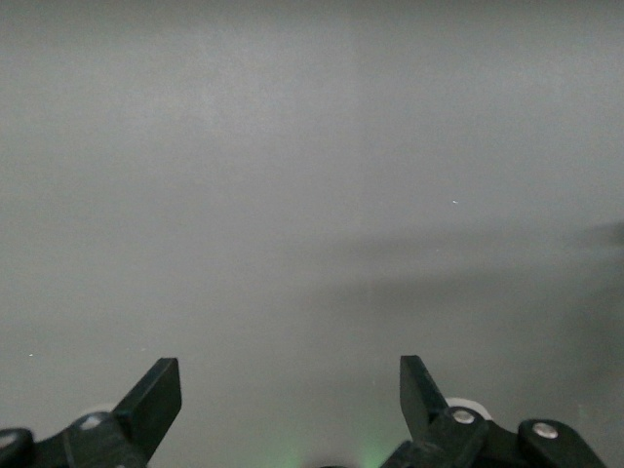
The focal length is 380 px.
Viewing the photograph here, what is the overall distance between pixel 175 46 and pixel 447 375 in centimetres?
65.9

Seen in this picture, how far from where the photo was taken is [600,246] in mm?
587

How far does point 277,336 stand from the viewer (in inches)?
24.28

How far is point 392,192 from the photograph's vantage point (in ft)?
1.853

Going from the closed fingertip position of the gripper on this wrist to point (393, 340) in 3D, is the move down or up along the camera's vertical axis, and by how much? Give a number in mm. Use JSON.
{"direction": "down", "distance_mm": 106}

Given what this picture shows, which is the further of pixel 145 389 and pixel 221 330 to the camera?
pixel 221 330

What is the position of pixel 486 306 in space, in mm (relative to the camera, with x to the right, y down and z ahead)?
(276, 111, 608)

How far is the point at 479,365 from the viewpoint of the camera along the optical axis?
63.1 cm

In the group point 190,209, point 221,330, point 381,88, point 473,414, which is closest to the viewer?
point 473,414

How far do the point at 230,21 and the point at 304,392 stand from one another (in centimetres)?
58.0

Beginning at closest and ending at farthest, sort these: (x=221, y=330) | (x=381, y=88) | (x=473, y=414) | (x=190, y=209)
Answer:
(x=473, y=414) → (x=381, y=88) → (x=190, y=209) → (x=221, y=330)

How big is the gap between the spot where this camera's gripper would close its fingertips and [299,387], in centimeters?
51.1

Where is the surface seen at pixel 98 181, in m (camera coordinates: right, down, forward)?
(-0.321, -0.084, 0.558)

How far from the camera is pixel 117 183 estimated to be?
55.9cm

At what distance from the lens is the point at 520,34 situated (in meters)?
0.517

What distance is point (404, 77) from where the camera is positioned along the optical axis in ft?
1.735

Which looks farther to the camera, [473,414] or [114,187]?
[114,187]

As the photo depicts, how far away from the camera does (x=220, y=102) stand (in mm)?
535

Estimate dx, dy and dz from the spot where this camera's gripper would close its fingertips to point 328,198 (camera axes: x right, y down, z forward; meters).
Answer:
(0.030, -0.122, 0.402)

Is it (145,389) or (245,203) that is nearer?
(145,389)

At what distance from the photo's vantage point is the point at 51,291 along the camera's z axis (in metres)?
0.596

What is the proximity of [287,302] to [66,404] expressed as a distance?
1.393 ft

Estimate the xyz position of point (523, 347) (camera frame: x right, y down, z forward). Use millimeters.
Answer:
(347, 182, 625)

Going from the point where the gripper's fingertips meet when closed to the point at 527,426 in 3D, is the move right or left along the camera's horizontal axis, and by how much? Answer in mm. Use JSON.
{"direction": "right", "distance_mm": 66}

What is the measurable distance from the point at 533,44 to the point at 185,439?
2.728 ft

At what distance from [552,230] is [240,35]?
54.4 cm

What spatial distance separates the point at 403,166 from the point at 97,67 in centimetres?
45.4
